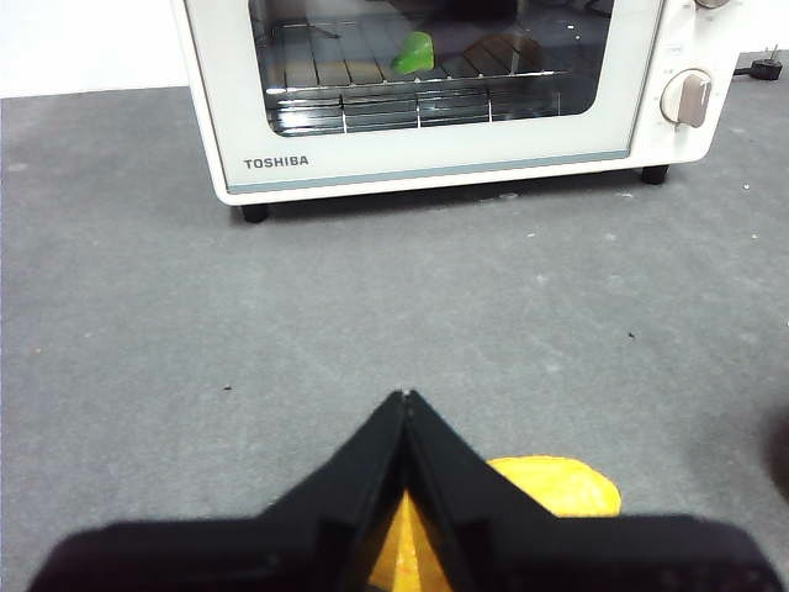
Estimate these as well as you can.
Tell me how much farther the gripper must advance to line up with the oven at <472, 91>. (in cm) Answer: approximately 29.2cm
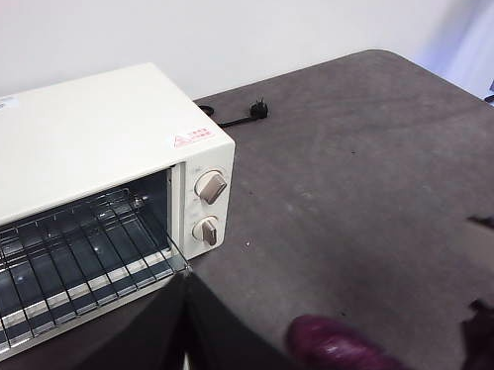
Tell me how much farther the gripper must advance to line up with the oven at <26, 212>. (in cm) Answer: approximately 27.1cm
